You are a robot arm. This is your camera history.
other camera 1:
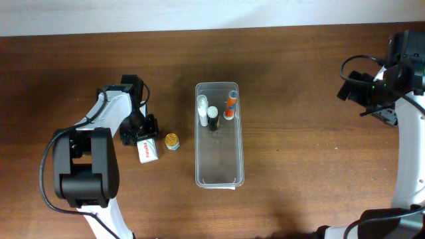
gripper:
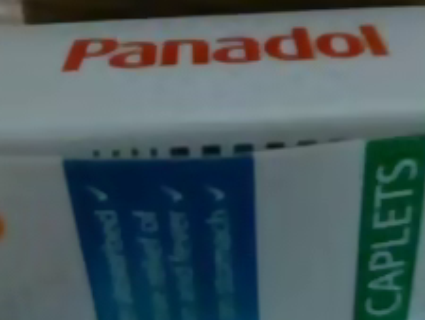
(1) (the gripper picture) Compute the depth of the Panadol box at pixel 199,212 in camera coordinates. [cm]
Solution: 4.9 centimetres
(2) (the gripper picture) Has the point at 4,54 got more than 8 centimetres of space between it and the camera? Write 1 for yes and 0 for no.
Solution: 0
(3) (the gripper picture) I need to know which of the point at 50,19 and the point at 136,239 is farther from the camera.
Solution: the point at 50,19
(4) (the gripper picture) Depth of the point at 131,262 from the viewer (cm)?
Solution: 5.2 centimetres
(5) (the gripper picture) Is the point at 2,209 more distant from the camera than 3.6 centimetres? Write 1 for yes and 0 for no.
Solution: 1
